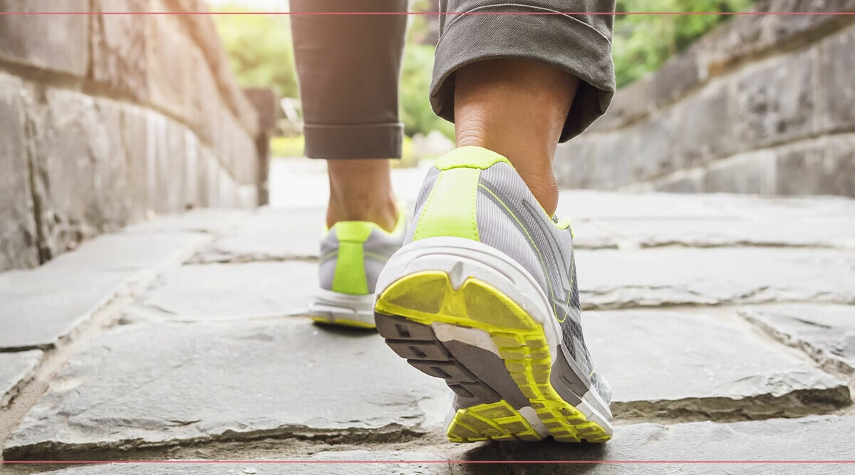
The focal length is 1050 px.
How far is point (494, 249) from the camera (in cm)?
60.7
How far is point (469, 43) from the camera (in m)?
0.655
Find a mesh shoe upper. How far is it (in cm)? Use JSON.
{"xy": [529, 248], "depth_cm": 63.3}
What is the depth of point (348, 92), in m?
0.958
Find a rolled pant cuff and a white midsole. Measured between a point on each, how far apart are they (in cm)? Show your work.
Rolled pant cuff: pixel (534, 46), depth ≈ 64.4 cm
White midsole: pixel (497, 277), depth ≈ 59.1 cm
Gap across the image ≈ 14.2 cm
Depth gap = 64.4 - 59.1 = 5.3 cm
Total distance = √(gap across the image² + depth gap²) = √(14.2² + 5.3²) = 15.2 cm
